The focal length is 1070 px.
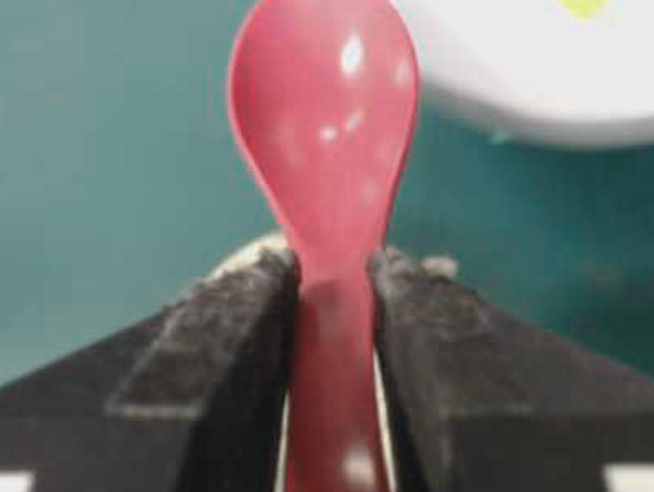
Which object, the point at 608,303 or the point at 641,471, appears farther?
the point at 608,303

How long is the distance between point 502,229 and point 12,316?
143 millimetres

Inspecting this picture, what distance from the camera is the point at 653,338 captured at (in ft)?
0.894

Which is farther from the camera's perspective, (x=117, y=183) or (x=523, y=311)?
(x=117, y=183)

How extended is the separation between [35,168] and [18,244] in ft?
0.088

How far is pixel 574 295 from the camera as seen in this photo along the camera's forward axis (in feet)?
0.926

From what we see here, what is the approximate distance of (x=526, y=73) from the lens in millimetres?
299

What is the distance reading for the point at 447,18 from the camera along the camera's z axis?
30.7 cm

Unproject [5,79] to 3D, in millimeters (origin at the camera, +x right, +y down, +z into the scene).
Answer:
(-107, -55, 357)

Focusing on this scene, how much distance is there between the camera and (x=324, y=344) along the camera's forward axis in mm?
155

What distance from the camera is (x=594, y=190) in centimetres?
29.5

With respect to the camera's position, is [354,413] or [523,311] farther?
[523,311]

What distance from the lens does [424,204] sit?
0.303 meters

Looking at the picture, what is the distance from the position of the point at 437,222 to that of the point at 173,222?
78 mm

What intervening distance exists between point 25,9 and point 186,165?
0.097 m

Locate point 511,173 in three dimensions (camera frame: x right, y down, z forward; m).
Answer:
(0.053, -0.021, 0.302)

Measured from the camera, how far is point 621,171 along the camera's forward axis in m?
0.296
